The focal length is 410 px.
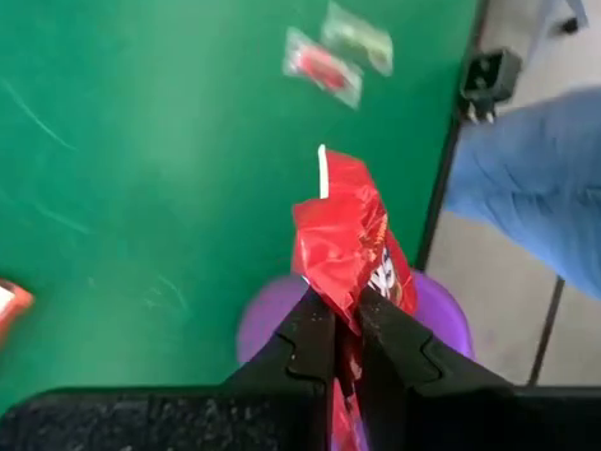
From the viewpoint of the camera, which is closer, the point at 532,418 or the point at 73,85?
the point at 532,418

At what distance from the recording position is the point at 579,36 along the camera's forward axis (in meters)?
1.807

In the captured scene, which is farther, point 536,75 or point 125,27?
point 536,75

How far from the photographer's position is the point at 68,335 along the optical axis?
0.304m

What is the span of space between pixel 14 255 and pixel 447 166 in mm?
400

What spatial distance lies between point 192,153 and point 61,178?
93 millimetres

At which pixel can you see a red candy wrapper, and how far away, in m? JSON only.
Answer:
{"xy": [348, 245], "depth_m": 0.100}

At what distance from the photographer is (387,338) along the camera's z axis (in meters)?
0.073

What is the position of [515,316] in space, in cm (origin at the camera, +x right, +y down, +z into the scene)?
(95.0, 40.3, 180.4)

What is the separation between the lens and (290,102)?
1.164 ft

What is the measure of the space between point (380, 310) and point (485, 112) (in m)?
0.396

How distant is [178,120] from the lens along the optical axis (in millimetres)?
317

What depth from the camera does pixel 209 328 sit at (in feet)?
1.150

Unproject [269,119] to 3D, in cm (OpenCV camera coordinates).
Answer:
(-2.6, -8.9, 34.8)

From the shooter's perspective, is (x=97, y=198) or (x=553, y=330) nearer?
(x=97, y=198)

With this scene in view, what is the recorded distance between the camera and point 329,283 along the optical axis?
0.301ft

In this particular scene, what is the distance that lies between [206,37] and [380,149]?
7.31 inches

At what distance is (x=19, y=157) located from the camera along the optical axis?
0.902 feet
